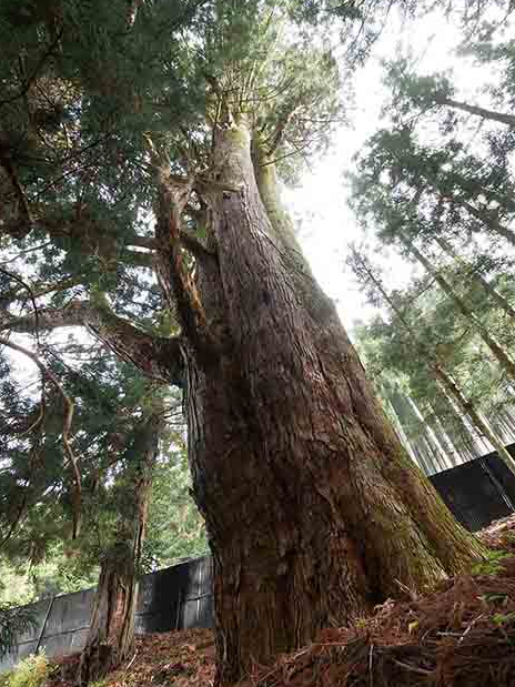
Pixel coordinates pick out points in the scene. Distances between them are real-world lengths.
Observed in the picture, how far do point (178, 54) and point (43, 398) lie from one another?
3.71 meters

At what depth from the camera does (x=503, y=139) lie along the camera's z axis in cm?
559

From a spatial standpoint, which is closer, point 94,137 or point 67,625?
point 94,137

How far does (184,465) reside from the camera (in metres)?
8.15

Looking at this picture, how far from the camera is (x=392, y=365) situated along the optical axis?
25.5 ft

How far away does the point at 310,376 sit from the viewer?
7.94ft

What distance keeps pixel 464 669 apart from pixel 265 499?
4.42 feet

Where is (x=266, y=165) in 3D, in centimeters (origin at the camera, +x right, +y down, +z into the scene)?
(15, -295, 637)

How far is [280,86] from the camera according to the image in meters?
6.59

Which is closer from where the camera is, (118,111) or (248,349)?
(118,111)

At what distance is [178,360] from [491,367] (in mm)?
8062

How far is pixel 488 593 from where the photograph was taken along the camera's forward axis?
1.07m

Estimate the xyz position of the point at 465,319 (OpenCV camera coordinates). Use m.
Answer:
(3.83, -0.45, 7.09)

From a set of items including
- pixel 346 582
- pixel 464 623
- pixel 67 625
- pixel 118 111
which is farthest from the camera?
pixel 67 625

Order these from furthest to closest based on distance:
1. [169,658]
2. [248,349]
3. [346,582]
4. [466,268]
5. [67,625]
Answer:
[67,625]
[466,268]
[169,658]
[248,349]
[346,582]

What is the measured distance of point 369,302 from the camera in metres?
8.22

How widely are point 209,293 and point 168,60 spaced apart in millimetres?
1762

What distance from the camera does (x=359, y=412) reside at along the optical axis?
237cm

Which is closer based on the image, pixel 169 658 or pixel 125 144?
pixel 125 144

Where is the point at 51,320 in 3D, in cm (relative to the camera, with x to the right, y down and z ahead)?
(-223, -25, 412)

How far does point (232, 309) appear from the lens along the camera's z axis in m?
3.10

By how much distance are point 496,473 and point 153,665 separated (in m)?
5.42

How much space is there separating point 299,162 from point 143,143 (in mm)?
5820
